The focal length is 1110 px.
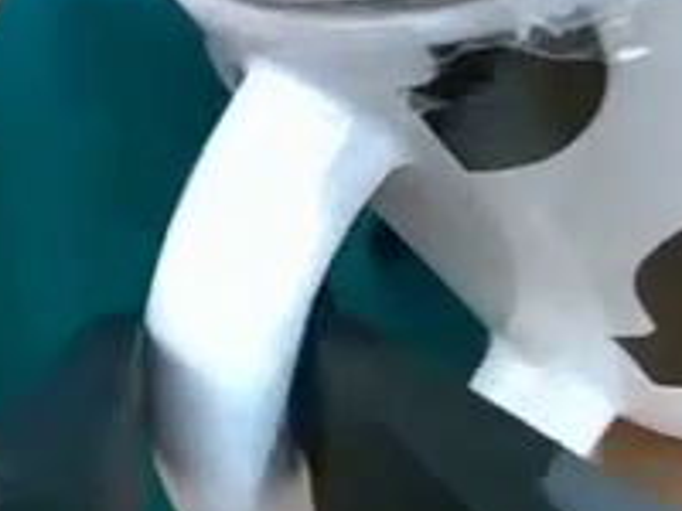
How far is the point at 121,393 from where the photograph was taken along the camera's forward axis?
0.08 metres

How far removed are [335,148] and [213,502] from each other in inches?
1.34

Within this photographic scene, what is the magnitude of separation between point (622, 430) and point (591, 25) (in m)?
0.09

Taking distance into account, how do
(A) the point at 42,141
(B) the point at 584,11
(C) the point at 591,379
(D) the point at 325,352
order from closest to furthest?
(B) the point at 584,11
(D) the point at 325,352
(C) the point at 591,379
(A) the point at 42,141

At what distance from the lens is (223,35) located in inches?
3.69

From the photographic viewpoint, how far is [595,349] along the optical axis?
121mm

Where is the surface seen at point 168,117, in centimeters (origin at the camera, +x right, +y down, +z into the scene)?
(-2.8, -2.2, 17.3)

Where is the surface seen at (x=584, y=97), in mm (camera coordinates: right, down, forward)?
(17, -12, 85)

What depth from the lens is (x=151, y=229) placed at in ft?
0.54

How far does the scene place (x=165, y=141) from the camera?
0.17 meters

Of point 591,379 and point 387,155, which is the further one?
point 591,379

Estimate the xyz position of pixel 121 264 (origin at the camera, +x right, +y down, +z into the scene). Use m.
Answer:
(-0.033, 0.001, 0.163)

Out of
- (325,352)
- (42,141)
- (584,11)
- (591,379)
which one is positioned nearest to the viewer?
(584,11)

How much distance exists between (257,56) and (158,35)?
0.09m

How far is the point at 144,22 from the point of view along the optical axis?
17.8 cm

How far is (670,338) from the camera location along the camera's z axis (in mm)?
115

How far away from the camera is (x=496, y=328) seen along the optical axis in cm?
12.8

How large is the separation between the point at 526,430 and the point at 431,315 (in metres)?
0.09

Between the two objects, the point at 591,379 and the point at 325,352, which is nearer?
the point at 325,352

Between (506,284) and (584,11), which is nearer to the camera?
(584,11)

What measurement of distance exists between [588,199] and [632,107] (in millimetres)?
12

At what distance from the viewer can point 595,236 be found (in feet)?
0.33

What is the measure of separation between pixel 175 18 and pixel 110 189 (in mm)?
32
